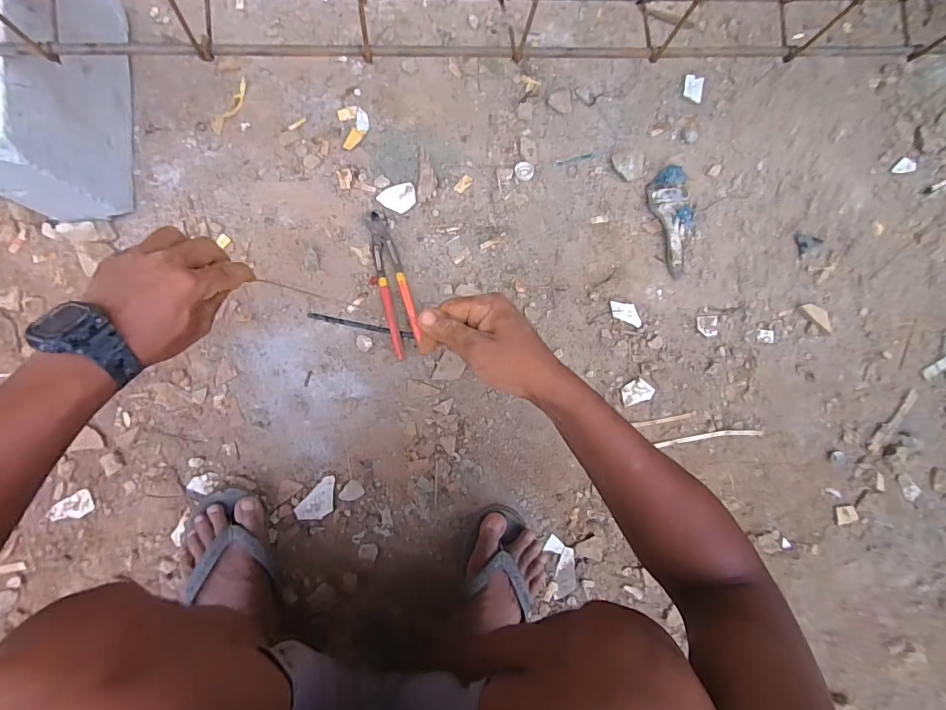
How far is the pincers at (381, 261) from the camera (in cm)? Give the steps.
Edges: (367, 214), (404, 356)
Real size parallel to the image plane ≈ 21.6 cm
Size in pixels = sqrt((404 - 367)^2 + (356 - 214)^2) = 147 px
Focal length ≈ 460 px
Depth = focal length * real size / size in pixels = 460 * 21.6 / 147 = 67.6 cm
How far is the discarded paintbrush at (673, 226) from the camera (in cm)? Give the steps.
Edges: (662, 168), (682, 274)
Real size parallel to the image plane ≈ 17.3 cm
Size in pixels = sqrt((682 - 662)^2 + (274 - 168)^2) = 108 px
Depth = focal length * real size / size in pixels = 460 * 17.3 / 108 = 73.7 cm
